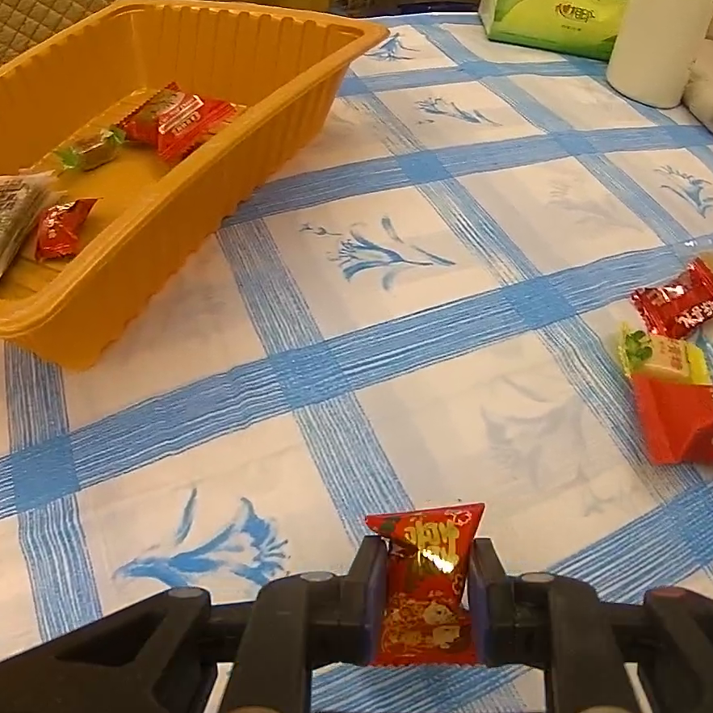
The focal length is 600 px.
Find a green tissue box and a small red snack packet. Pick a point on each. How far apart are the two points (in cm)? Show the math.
Green tissue box: at (542, 0), depth ≈ 42.2 cm
Small red snack packet: at (425, 619), depth ≈ 13.8 cm
Gap in the image plane ≈ 40.5 cm
Depth gap = 42.2 - 13.8 = 28.4 cm
Distance = sqrt(gap in the image plane^2 + depth gap^2) = sqrt(40.5^2 + 28.4^2) = 49.5 cm
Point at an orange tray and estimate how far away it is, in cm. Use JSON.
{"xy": [277, 61], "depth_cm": 32.0}
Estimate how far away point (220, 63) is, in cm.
33.0
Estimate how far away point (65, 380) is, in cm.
21.4
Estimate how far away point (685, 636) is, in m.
0.077
